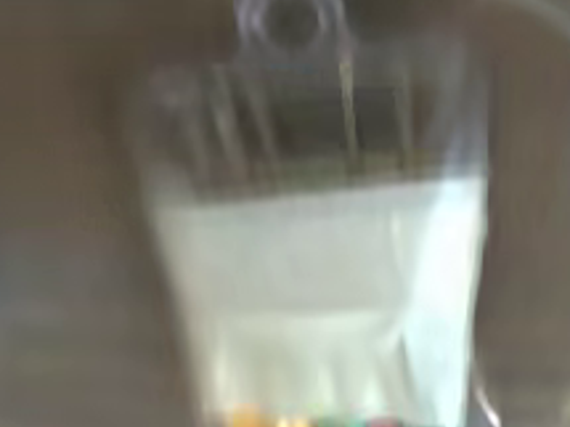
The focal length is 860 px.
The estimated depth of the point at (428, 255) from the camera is 170 mm.
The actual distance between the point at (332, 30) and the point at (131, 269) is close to 78 mm.
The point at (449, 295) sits 174 mm from the camera.
